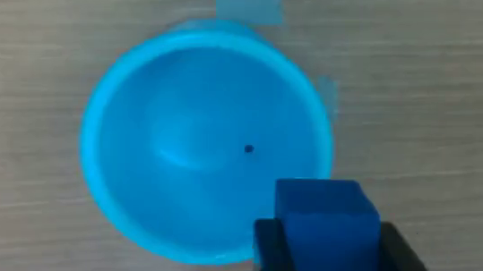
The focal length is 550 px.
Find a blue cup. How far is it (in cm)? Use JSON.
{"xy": [202, 115], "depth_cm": 28.5}
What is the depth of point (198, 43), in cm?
20.3
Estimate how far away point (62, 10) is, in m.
0.28
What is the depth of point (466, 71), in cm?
28.0
